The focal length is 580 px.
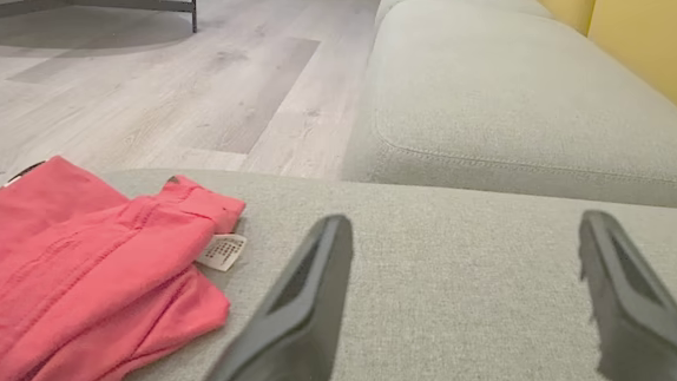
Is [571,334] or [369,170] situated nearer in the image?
[571,334]

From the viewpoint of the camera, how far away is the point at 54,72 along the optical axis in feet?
6.097

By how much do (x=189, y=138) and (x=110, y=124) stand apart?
20.4 cm

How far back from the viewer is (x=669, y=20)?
1.078 metres

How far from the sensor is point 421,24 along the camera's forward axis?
1252 mm

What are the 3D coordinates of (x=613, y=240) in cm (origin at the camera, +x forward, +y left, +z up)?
(8.9, -4.5, -0.8)

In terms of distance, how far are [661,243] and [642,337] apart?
41.3 cm

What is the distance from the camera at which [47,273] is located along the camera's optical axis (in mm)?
305

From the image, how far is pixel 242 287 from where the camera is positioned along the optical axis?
0.365 m

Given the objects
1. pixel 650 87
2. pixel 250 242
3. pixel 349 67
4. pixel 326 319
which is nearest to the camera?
pixel 326 319

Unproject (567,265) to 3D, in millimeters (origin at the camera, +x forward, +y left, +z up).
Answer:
(386, -161, -54)

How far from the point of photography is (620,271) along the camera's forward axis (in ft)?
0.269

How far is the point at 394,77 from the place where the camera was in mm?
905

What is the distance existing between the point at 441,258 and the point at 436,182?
297 millimetres

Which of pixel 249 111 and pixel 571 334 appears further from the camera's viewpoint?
pixel 249 111

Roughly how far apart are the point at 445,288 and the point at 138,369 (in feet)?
0.569

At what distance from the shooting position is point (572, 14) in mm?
1714

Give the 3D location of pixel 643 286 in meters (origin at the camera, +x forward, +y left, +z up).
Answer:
(0.080, -0.045, -0.015)

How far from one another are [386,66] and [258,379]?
0.956 m

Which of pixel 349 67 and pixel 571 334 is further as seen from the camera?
pixel 349 67

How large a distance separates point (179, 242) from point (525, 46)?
93.9cm

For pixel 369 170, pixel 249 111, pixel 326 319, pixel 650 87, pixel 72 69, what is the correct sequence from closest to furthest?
pixel 326 319
pixel 369 170
pixel 650 87
pixel 249 111
pixel 72 69

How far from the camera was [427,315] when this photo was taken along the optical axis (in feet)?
1.108
